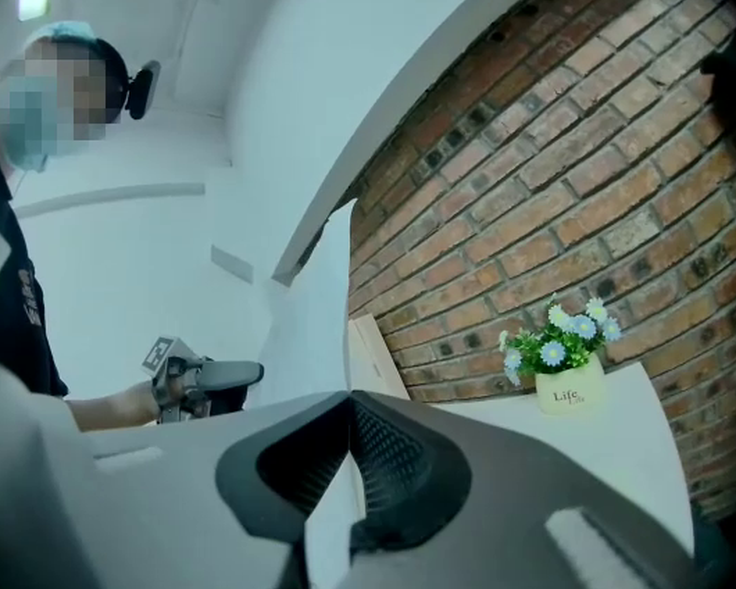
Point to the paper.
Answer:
(310,313)

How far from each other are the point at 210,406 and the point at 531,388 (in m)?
0.574

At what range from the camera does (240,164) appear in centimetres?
92.7

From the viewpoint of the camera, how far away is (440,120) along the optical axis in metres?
0.386

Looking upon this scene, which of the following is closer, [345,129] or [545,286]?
[545,286]

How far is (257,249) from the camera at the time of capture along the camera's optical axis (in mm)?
876

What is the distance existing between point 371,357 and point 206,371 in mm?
419

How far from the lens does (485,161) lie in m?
0.355

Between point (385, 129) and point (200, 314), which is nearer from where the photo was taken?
point (385, 129)

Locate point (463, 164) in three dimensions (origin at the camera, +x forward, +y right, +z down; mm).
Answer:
(388, 206, -274)

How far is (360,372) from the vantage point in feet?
1.992

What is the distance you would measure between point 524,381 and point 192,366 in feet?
1.920

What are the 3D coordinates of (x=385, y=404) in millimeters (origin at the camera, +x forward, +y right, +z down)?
(93, 9, 52)

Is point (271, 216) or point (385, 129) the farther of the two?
point (271, 216)

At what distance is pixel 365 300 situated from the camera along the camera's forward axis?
68.4 cm

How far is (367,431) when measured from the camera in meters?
0.090

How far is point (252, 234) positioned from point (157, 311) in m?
0.543

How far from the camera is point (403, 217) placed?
1.713 feet
